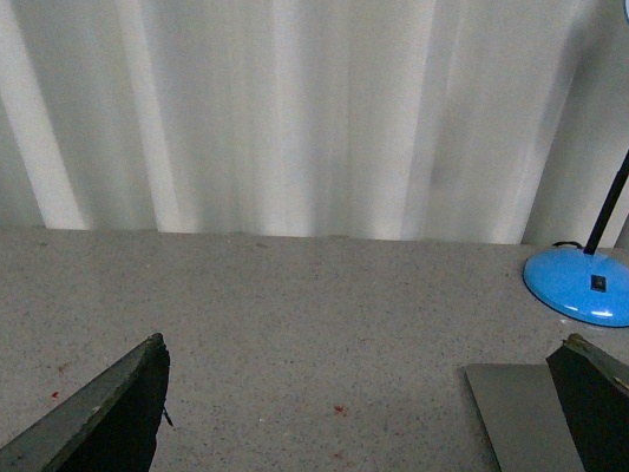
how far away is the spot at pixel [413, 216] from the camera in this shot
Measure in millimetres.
627 mm
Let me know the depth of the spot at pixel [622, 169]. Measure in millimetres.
516 mm
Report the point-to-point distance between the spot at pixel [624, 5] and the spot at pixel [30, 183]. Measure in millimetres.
701 mm
